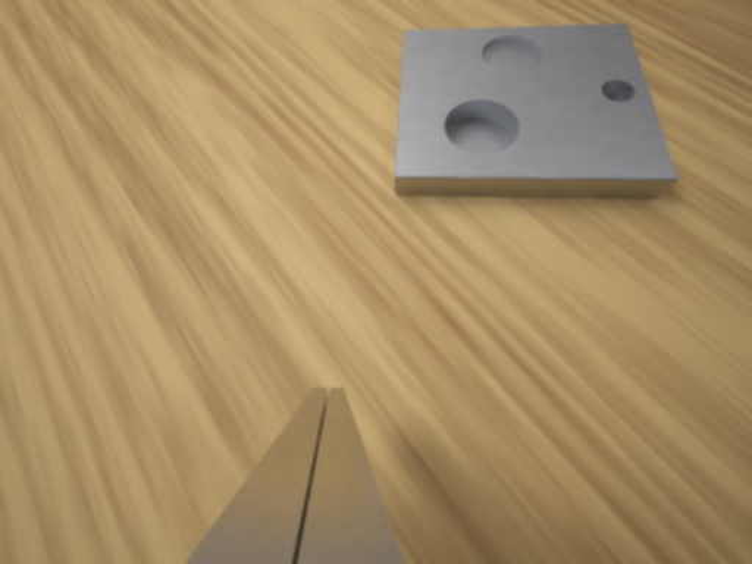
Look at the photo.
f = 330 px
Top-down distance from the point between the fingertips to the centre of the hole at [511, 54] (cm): 20.5
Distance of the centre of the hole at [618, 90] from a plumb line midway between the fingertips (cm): 20.4
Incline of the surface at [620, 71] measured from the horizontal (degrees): 0
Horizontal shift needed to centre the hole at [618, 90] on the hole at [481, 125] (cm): 7.3
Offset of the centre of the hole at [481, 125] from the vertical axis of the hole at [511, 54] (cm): 5.7
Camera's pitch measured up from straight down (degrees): 22
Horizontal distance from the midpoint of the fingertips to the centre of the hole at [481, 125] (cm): 14.8
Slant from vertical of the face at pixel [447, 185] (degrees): 1
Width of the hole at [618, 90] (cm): 1.6
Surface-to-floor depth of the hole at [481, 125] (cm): 1.2
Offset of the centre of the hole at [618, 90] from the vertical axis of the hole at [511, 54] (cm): 5.9
